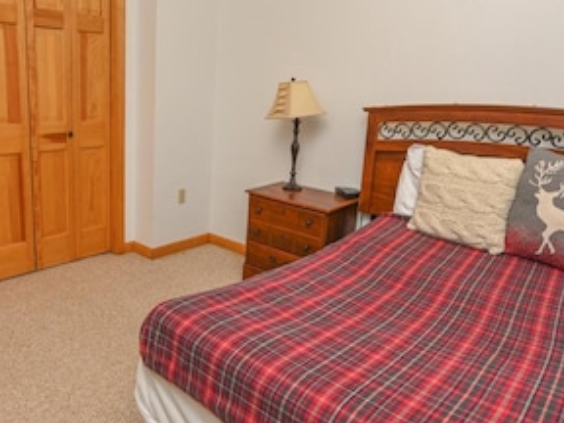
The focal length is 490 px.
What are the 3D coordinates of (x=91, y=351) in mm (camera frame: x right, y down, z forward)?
(-912, 656, 2243)

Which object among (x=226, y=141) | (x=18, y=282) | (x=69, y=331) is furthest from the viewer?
(x=226, y=141)

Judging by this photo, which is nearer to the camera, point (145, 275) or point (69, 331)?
point (69, 331)

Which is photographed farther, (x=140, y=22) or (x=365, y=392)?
(x=140, y=22)

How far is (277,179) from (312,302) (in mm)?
1805

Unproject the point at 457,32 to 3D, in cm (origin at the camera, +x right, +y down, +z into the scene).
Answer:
(85, -91, 259)

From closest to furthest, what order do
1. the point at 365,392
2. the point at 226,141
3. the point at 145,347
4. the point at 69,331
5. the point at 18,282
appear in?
the point at 365,392 < the point at 145,347 < the point at 69,331 < the point at 18,282 < the point at 226,141

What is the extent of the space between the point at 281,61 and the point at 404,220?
1.36m

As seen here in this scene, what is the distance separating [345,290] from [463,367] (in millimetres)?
486

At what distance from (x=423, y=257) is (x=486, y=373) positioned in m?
0.80

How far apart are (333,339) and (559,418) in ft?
1.75

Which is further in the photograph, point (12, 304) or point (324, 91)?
point (324, 91)

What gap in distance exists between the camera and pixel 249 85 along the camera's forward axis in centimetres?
338

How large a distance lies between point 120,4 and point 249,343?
8.38ft

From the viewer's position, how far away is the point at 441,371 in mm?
1376

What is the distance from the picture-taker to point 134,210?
11.3ft

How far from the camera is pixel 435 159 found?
2.40 meters

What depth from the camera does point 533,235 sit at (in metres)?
2.13

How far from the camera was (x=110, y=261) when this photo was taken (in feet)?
10.8

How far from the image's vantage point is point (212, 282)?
10.2 ft

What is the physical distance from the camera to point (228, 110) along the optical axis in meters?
3.52

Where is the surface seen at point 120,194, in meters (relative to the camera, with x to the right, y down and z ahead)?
(-1.16, -0.12, 3.34)

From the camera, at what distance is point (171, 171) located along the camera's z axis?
3.38 metres
